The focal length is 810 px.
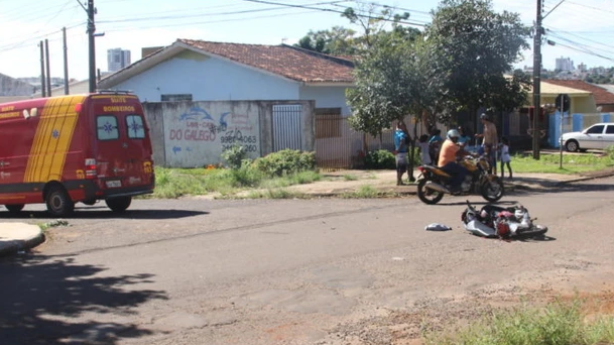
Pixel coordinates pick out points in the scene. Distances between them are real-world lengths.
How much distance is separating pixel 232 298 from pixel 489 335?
3281 mm

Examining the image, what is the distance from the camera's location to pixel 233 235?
1368cm

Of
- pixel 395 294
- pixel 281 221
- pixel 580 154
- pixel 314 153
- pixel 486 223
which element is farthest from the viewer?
pixel 580 154

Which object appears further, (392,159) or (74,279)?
(392,159)

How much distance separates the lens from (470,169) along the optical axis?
17.6m

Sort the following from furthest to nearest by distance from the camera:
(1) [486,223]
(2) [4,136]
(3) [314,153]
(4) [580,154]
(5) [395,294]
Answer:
1. (4) [580,154]
2. (3) [314,153]
3. (2) [4,136]
4. (1) [486,223]
5. (5) [395,294]

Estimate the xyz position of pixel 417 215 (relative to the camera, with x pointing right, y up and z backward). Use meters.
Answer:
(2.17, -0.84, -15.74)

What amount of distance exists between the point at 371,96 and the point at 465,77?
2.99 metres

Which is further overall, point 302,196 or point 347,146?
point 347,146

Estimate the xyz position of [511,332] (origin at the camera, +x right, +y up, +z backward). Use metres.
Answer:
(1.63, -1.27, -6.36)

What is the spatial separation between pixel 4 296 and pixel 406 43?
14.7 meters

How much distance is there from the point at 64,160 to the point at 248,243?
6420 mm

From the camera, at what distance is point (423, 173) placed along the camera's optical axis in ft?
58.6

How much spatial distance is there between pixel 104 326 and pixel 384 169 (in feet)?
70.0

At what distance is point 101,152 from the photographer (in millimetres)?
17136

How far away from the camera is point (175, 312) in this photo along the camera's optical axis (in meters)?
8.26

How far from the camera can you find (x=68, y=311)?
8.43m

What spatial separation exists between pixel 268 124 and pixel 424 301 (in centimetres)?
2060

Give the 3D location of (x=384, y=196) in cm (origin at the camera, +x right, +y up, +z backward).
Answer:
(196, -60, -2032)

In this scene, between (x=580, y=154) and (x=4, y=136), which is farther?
(x=580, y=154)

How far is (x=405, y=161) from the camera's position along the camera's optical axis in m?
22.4

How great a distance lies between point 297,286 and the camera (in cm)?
927

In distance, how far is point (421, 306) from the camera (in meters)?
8.21
